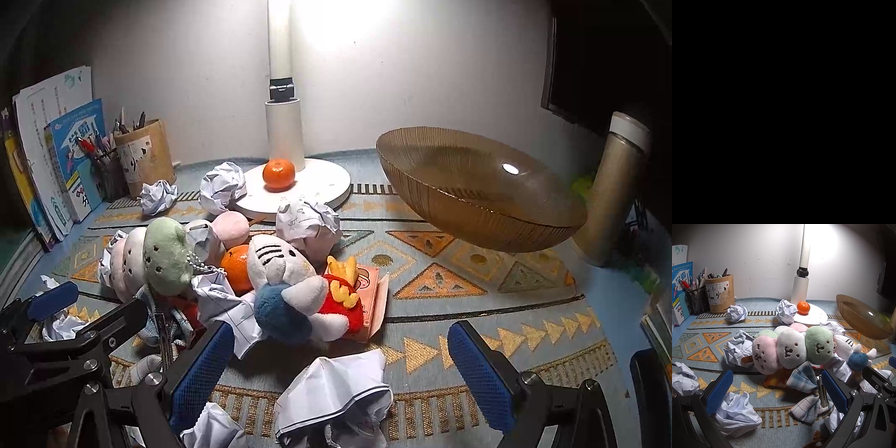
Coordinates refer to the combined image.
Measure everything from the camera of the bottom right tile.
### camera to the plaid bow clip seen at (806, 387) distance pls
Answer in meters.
Approximately 0.117 meters

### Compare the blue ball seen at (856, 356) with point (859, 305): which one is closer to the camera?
The blue ball seen at (856, 356)

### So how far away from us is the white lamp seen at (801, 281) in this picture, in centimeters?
Approximately 28.1 centimeters

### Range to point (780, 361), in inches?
Approximately 5.0 inches

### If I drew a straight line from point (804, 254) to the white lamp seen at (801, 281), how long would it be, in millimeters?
Approximately 87 millimeters

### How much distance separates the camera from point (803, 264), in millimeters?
Approximately 256 millimeters

